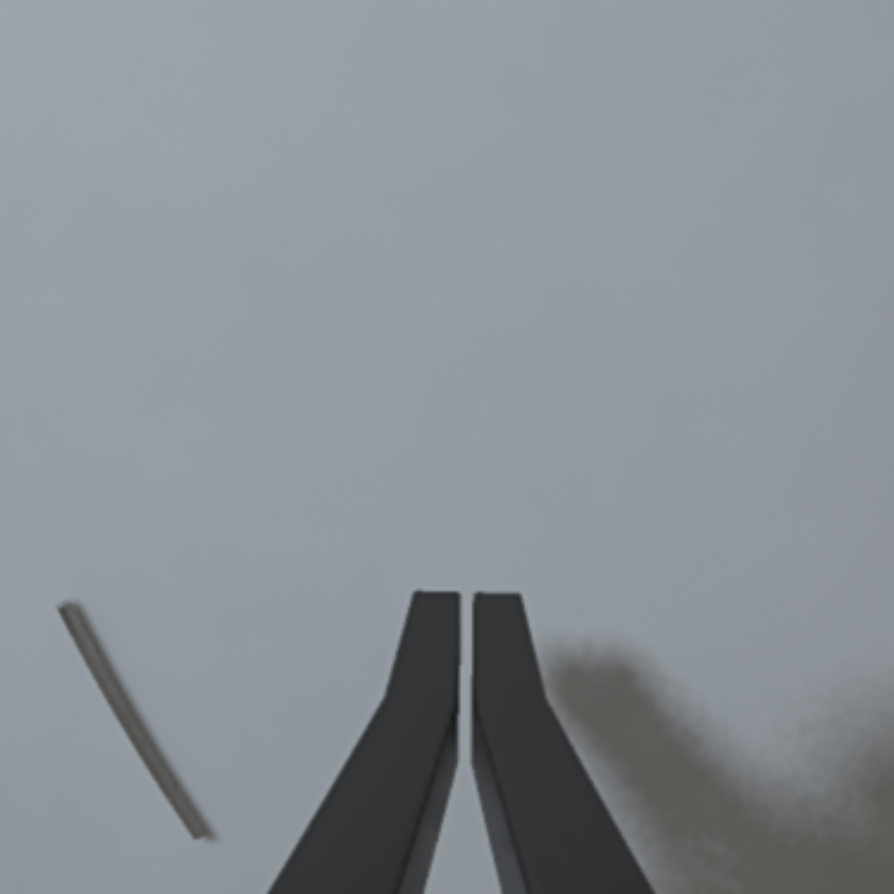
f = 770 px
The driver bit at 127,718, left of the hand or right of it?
left
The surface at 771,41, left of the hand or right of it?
right
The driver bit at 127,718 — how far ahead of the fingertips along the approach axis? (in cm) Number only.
1.7
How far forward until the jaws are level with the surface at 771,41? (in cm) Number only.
5.9
